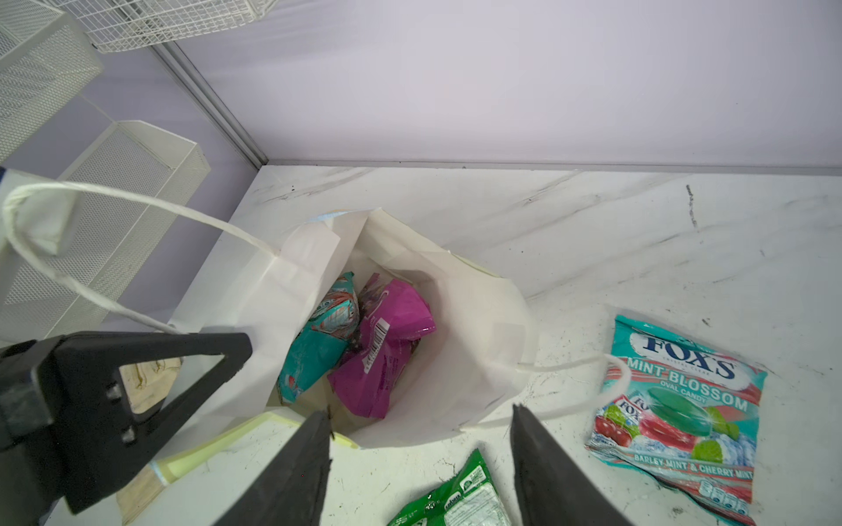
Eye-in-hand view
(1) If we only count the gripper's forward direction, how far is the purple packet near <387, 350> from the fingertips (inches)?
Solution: 6.9 in.
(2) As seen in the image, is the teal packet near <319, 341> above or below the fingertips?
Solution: Above.
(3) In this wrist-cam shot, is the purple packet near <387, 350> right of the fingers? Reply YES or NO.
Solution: NO.
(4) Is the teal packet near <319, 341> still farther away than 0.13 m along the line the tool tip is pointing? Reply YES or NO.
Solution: YES.
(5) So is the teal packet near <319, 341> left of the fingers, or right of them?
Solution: Left.
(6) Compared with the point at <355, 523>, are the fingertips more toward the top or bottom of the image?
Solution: Top.
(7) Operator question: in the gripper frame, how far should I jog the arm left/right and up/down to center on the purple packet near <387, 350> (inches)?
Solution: Left 1.2 in and down 5.3 in.
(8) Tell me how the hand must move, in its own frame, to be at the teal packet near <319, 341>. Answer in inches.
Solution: Left 4.1 in, down 5.1 in and forward 7.1 in.
